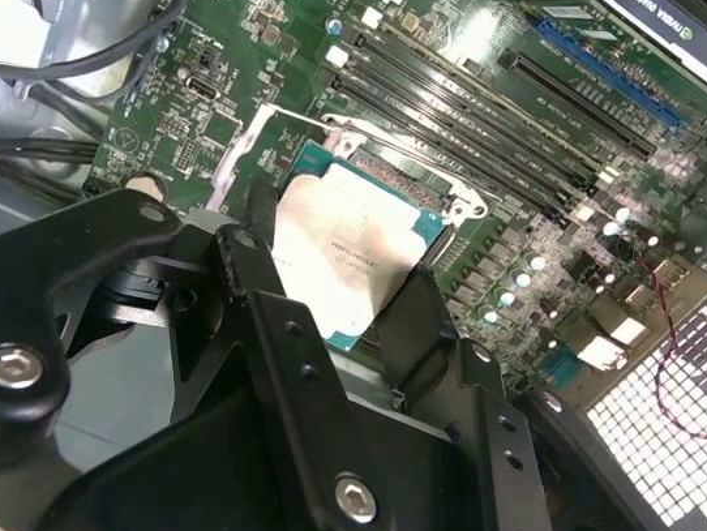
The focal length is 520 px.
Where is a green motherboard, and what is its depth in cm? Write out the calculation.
Location: (534, 97)
Endpoints: (181, 23), (699, 259)
Apparent size = sqrt((699 - 181)^2 + (259 - 23)^2) = 569 px
Real size: about 29.4 cm
Distance = focal length * real size / apparent size = 520 * 29.4 / 569 = 26.9 cm
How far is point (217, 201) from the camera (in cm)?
22.6
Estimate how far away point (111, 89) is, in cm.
26.4
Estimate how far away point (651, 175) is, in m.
0.272
